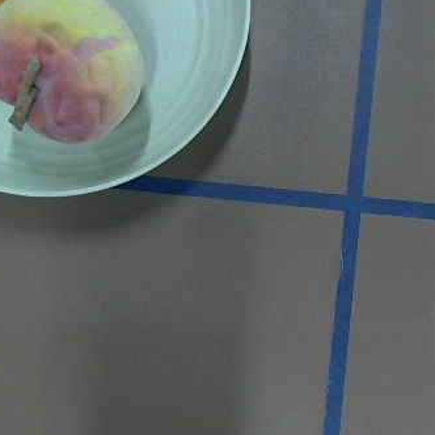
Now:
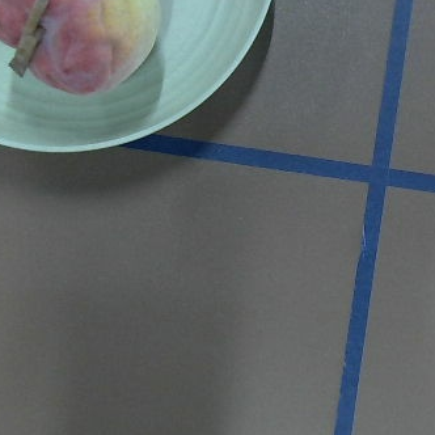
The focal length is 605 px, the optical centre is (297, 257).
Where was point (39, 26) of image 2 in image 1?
[34, 86]
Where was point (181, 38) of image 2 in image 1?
[165, 87]
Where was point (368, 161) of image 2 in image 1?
[343, 191]
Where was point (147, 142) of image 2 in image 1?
[137, 183]
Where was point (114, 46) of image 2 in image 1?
[101, 100]
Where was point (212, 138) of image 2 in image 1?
[198, 176]
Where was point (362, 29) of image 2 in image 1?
[331, 70]
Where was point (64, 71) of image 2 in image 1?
[58, 124]
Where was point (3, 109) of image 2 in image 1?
[5, 160]
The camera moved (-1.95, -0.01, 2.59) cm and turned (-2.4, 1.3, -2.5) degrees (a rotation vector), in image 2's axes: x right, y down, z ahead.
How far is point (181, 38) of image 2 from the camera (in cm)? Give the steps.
In image 1: (165, 87)
Lens distortion: small
With the camera's turn undone = (165, 87) rotated by (2.4, -1.3, 2.5) degrees = (157, 52)
Shift in x = 157 - 181 = -24 px
Pixels from centre = 157 - 297 = -140 px
Depth = (focal length × move right - pixels from centre × move ahead) / shift = (605 × (-1.95) - (-140) × 2.59) / (-24) = (-1179.75 - (-362.6)) / (-24) = -817.15 / (-24) = 34.0 cm
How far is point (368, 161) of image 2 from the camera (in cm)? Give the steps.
In image 1: (343, 191)
Lens distortion: small
With the camera's turn undone = (343, 191) rotated by (2.4, -1.3, 2.5) degrees = (333, 167)
Shift in x = 333 - 368 = -35 px
Pixels from centre = 333 - 297 = 36 px
Depth = (focal length × move right - pixels from centre × move ahead) / shift = (605 × (-1.95) - 36 × 2.59) / (-35) = (-1179.75 - 93.24) / (-35) = -1272.99 / (-35) = 36.4 cm
